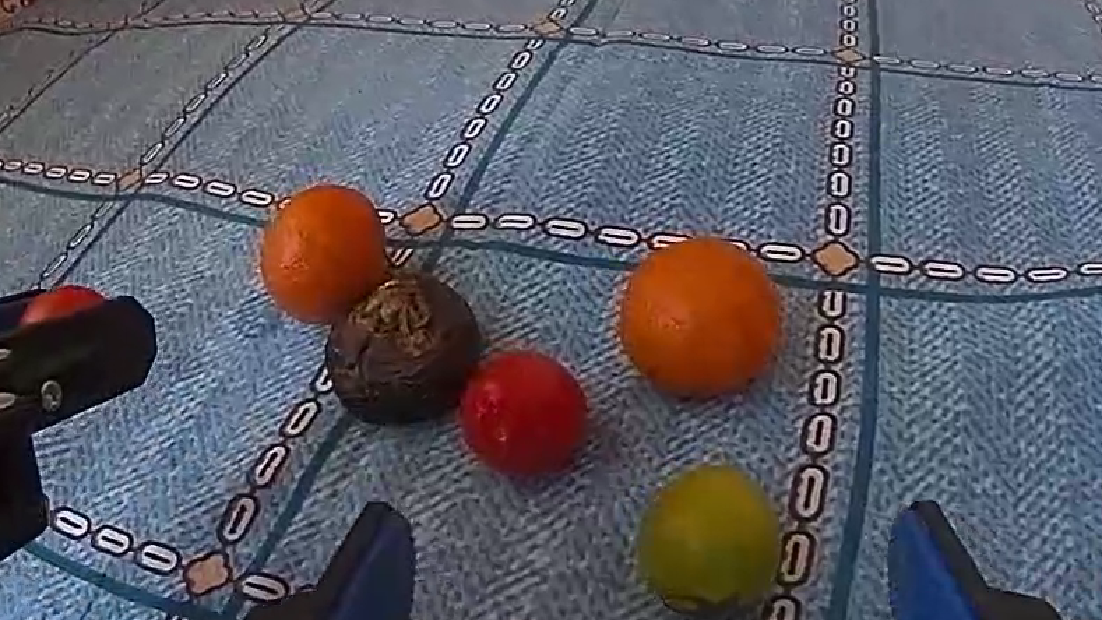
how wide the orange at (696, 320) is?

For the orange at (696, 320), the width is 3.7 centimeters.

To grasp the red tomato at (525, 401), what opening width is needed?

The breadth of the red tomato at (525, 401) is about 2.8 centimeters.

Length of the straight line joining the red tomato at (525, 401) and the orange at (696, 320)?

The distance of the red tomato at (525, 401) from the orange at (696, 320) is about 4.2 centimeters.

